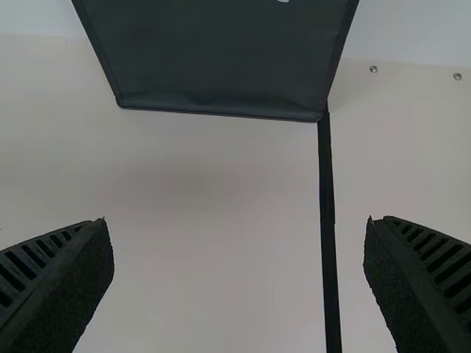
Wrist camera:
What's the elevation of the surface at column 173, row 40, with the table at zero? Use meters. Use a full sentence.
The surface at column 173, row 40 is 0.124m above the table.
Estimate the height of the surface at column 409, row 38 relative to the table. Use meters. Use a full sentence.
Relative to the table, the height of the surface at column 409, row 38 is 0.046m.
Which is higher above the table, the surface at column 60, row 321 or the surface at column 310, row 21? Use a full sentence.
Of the surface at column 60, row 321 and the surface at column 310, row 21, the surface at column 60, row 321 is higher.
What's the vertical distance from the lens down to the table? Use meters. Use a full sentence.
The lens's height over the table is 0.435m.
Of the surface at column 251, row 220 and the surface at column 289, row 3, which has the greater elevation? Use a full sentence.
Of the surface at column 251, row 220 and the surface at column 289, row 3, the surface at column 289, row 3 is higher.
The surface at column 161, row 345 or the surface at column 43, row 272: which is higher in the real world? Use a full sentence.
The one that's higher is the surface at column 43, row 272.
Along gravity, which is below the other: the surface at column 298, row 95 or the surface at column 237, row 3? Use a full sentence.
Of the surface at column 298, row 95 and the surface at column 237, row 3, the surface at column 298, row 95 is lower.
